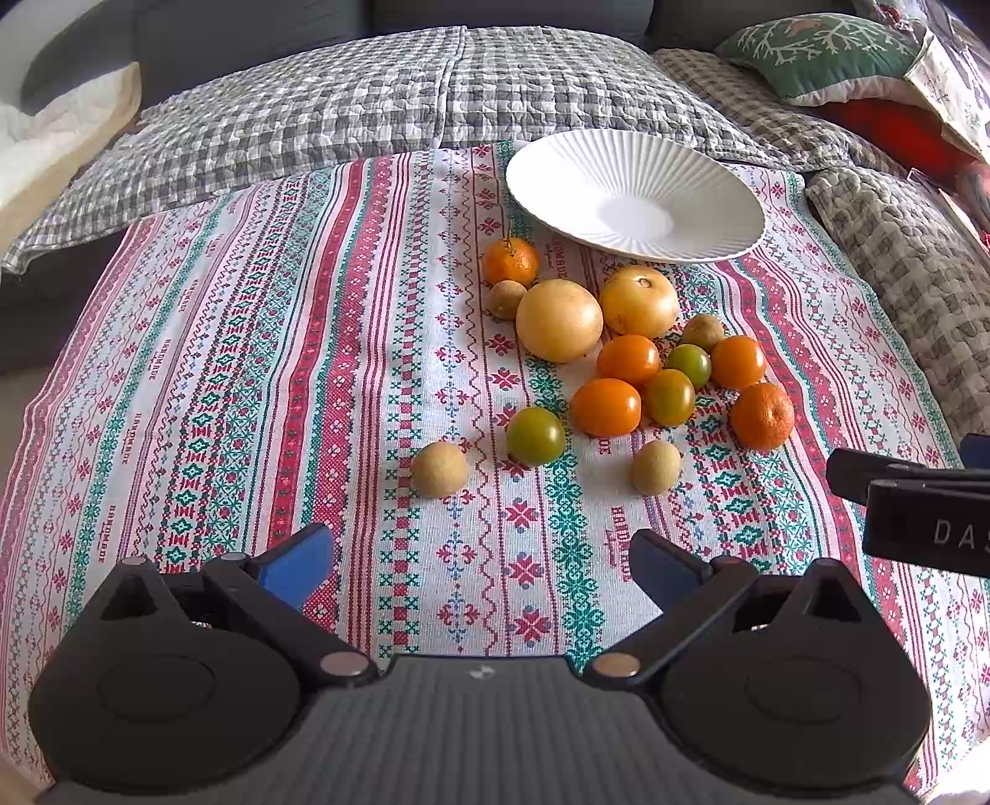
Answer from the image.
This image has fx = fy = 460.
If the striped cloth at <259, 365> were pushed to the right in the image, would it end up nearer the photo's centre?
yes
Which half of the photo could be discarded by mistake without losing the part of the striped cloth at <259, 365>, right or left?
right
